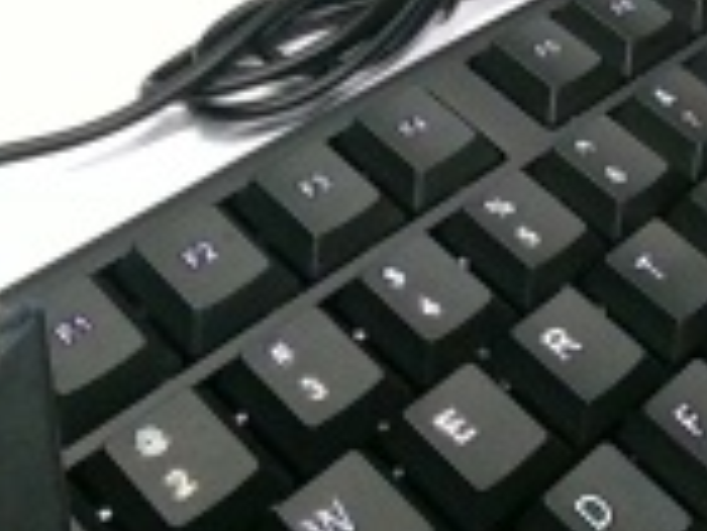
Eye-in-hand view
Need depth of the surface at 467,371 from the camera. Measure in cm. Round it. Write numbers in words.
Fourteen centimetres.
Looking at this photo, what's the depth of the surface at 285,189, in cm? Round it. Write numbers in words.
Fifteen centimetres.
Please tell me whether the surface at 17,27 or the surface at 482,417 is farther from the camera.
The surface at 17,27.
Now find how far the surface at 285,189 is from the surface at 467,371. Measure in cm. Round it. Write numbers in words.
Four centimetres.
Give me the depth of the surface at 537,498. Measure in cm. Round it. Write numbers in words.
Thirteen centimetres.
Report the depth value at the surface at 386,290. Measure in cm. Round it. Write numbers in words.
Fourteen centimetres.
